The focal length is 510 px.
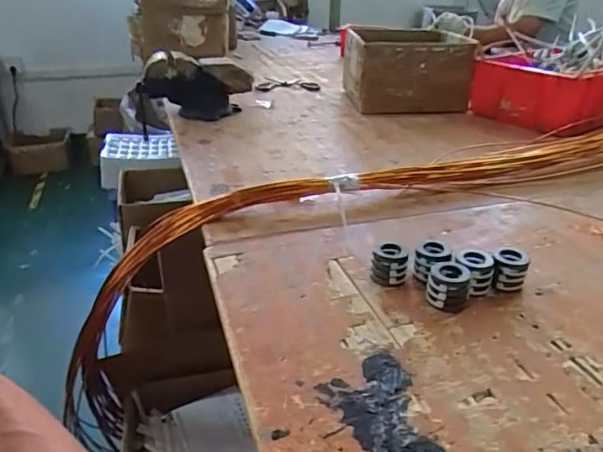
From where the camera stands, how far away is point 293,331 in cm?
57.1

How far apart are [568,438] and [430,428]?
0.123 meters

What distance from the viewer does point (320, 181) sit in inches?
33.63

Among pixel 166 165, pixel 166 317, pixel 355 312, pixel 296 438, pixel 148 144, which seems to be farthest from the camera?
pixel 148 144

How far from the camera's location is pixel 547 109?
1296mm

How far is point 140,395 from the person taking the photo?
1.094m

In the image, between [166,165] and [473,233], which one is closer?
[473,233]

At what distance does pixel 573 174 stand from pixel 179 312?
86.5cm

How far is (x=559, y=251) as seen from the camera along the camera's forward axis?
2.480 feet

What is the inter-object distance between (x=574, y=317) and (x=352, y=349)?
0.926 feet

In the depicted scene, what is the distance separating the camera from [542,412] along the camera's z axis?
0.474 m

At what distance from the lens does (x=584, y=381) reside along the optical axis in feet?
1.675

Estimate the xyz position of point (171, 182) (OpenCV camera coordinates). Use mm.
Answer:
(-421, -140, 1669)

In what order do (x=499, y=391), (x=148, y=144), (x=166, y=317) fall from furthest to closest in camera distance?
(x=148, y=144) → (x=166, y=317) → (x=499, y=391)

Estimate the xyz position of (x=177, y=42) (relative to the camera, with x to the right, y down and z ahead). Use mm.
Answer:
(-515, -760, 2136)

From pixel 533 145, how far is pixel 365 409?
818 mm

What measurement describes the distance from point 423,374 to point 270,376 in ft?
0.507

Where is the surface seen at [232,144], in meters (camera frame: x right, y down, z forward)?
(-0.164, -0.193, 1.224)

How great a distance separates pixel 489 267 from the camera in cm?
63.2

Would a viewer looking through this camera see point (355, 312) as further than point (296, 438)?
Yes

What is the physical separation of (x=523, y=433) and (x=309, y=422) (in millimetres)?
192

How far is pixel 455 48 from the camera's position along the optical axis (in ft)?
4.704
